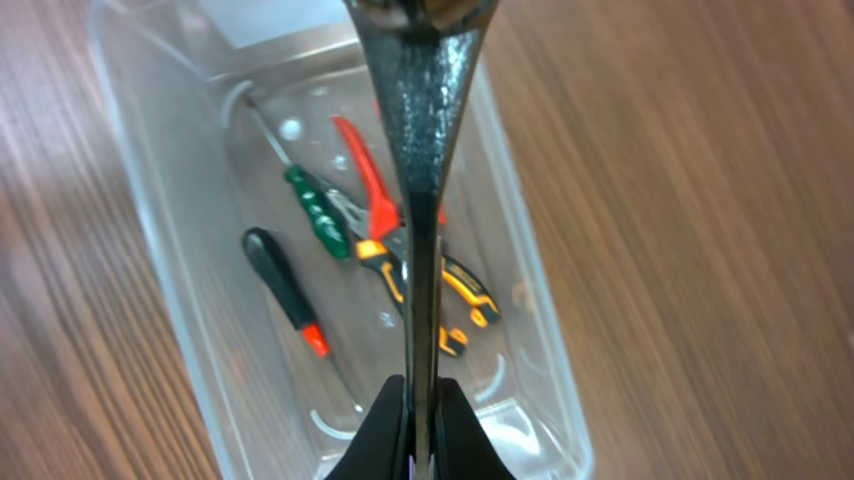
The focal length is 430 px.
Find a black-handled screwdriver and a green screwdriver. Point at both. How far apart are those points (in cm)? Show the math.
Black-handled screwdriver: at (262, 251), depth: about 28.7 cm
Green screwdriver: at (327, 226), depth: about 29.1 cm
Difference in the image plane: about 4.6 cm
Depth difference = 29.1 - 28.7 = 0.4 cm
Total distance = sqrt(difference in the image plane^2 + depth difference^2) = sqrt(4.6^2 + 0.4^2) = 4.6 cm
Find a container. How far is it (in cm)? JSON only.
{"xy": [176, 48], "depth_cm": 30.8}
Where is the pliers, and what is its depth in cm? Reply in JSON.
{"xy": [383, 231], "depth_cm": 28.6}
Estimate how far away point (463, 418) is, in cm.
7.2
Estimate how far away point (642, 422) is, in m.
0.32
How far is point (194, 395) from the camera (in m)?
0.31
